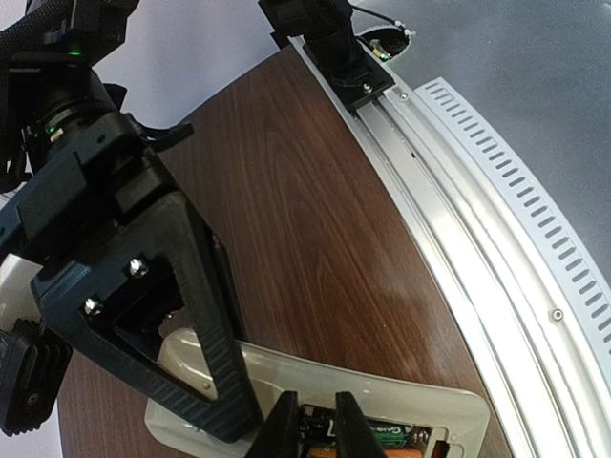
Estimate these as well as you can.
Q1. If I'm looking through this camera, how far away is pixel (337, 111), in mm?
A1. approx. 376 mm

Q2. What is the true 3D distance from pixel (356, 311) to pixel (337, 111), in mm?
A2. approx. 244 mm

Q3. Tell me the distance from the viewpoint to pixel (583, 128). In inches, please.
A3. approx. 8.9 in

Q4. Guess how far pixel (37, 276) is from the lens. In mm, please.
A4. approx. 80 mm

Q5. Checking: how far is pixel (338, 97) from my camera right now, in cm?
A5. approx. 37.2 cm

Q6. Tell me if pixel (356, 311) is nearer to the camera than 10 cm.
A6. no

